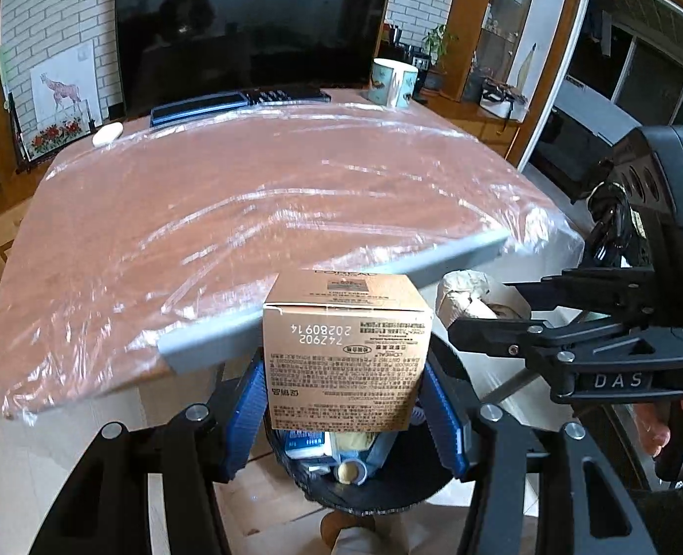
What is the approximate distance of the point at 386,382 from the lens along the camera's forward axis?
101mm

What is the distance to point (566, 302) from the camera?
0.14 m

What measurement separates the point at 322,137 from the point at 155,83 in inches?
44.23

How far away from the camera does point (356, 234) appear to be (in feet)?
0.81

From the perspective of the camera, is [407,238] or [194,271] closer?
[194,271]

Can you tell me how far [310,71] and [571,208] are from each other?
2.54m

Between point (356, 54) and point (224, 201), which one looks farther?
point (356, 54)

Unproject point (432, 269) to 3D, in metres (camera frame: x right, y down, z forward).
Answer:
(0.069, -0.006, 0.222)

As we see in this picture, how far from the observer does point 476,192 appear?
12.93 inches

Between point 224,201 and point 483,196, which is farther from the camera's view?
point 483,196

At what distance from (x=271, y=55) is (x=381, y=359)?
1.45 meters

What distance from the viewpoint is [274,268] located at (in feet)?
0.70

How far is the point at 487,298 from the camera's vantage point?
0.507ft

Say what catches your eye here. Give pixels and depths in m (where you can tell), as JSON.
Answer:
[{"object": "brown cardboard box", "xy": [347, 349], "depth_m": 0.098}, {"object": "reddish table", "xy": [245, 196], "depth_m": 0.262}, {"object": "dark round bin", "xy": [370, 498]}, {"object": "paper ball", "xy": [463, 293], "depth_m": 0.150}, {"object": "blue book", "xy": [196, 107], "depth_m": 0.372}, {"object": "dark screen", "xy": [251, 33], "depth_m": 0.944}]

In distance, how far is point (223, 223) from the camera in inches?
9.29

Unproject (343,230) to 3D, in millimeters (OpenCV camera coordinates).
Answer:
(1, -39, 248)

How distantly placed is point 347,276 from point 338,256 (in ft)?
0.34

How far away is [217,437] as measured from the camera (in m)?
0.07
